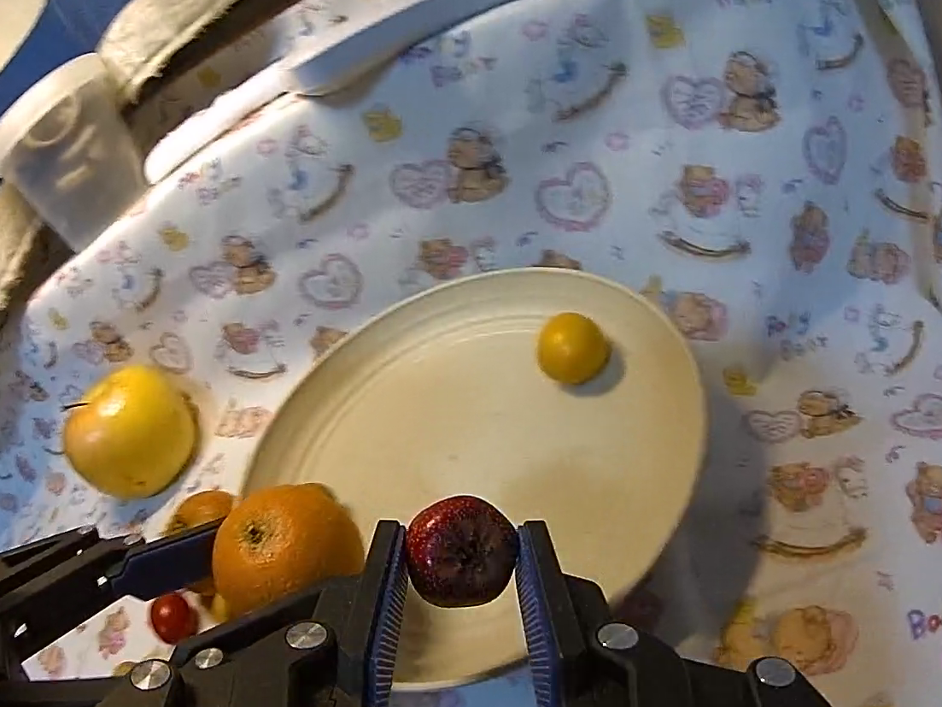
<question>distance camera the cream plate at pixel x=435, y=400
A rough figure will do.</question>
<answer>Approximately 0.24 meters</answer>
<question>Please work out how wide the small yellow fruit at pixel x=572, y=346 is. A rough figure will do.</question>
<answer>Approximately 0.03 meters</answer>
<question>What's the depth of the red cherry tomato at pixel x=173, y=621 in this frame? A rough figure will do.</question>
<answer>Approximately 0.20 meters</answer>
